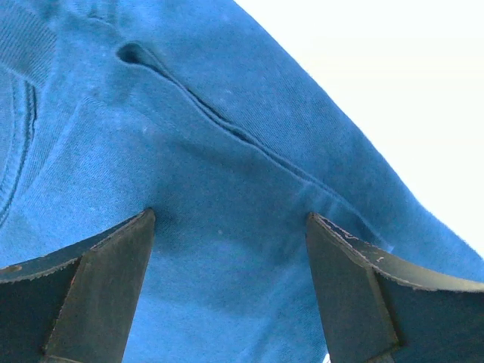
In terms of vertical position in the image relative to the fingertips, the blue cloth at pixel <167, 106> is further up.
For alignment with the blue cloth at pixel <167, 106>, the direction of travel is left.
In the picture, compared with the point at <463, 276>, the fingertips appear higher.
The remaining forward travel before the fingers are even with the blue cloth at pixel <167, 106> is 0.026 metres.
